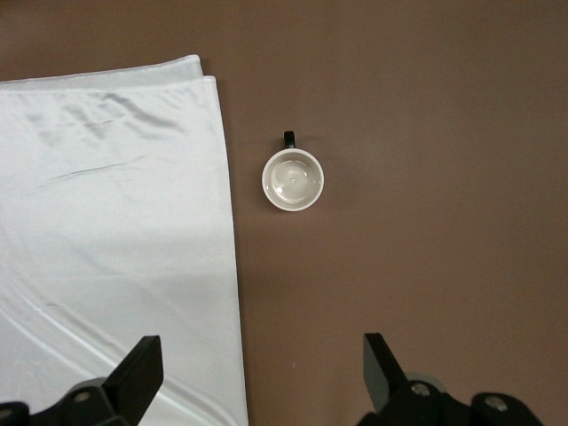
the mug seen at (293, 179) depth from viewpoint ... 602 mm
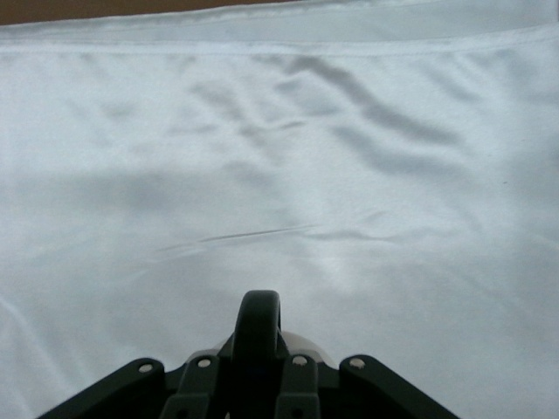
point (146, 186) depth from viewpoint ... 265 mm
